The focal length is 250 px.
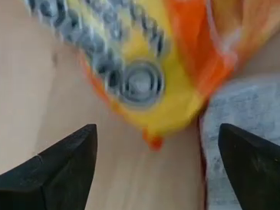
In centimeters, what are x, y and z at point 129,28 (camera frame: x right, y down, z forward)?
(-0.5, -3.3, 10.4)

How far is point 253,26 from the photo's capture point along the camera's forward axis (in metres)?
0.119

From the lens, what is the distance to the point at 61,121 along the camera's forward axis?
0.448ft

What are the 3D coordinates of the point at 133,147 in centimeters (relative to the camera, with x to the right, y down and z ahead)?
(-0.4, 2.3, 13.5)

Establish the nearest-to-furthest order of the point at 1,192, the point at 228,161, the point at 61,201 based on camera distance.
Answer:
the point at 1,192 → the point at 61,201 → the point at 228,161

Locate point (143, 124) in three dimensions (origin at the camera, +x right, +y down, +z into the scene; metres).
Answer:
(0.002, 0.009, 0.116)

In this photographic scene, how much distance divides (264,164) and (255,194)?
0.013 metres

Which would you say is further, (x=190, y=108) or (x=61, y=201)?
(x=190, y=108)

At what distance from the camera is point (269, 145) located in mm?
84

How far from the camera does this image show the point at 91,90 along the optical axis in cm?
13.6

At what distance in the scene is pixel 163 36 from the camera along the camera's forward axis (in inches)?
4.20

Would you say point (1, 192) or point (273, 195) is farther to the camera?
point (273, 195)

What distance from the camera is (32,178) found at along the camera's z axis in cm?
6.2

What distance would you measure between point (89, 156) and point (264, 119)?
0.094 m

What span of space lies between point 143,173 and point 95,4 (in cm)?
8.8

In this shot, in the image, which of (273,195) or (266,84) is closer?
(273,195)

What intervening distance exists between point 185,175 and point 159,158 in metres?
0.016

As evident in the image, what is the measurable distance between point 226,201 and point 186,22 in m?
0.094

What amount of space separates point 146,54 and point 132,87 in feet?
0.052

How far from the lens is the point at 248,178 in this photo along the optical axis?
0.281 feet

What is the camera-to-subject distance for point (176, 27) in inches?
4.19

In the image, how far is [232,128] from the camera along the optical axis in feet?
0.329

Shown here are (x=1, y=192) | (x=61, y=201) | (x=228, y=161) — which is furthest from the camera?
(x=228, y=161)
